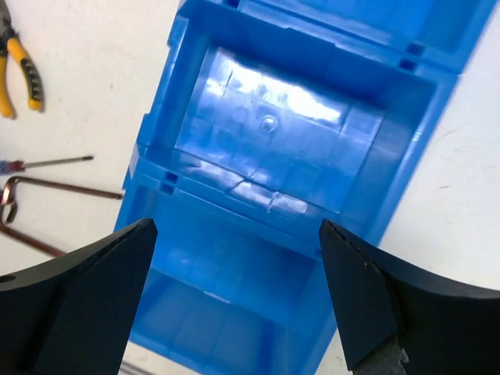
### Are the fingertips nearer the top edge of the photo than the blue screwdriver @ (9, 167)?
No

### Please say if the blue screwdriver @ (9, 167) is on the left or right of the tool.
Left

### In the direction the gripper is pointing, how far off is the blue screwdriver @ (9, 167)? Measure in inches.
7.2 inches

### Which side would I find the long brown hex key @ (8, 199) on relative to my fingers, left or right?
Left

